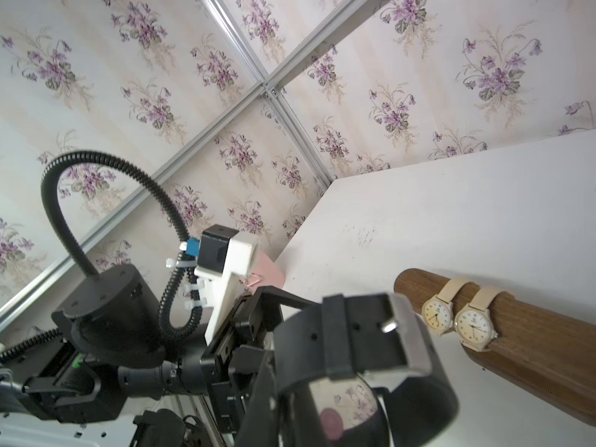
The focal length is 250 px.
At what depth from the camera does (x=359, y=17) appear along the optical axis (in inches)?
21.93

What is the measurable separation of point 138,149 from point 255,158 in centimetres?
33.5

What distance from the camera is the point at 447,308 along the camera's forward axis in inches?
11.16

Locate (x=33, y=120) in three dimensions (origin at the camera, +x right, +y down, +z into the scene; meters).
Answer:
(-0.571, -0.208, 0.494)

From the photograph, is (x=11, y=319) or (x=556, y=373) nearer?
(x=556, y=373)

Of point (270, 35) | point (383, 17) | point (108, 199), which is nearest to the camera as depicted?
point (383, 17)

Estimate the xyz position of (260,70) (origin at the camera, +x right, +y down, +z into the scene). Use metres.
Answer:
(-0.120, -0.451, 0.783)

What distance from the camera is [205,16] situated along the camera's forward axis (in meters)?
0.708

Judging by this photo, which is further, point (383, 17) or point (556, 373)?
point (383, 17)

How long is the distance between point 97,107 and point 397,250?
0.743 meters

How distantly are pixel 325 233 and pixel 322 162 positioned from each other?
31.8cm

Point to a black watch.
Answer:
(344, 341)

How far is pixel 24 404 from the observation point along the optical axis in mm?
219

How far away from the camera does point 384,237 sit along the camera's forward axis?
0.561 m

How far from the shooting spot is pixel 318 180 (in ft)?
3.138

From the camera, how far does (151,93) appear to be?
0.630m

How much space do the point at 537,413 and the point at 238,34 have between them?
3.111ft

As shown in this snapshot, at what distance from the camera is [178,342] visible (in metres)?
0.217
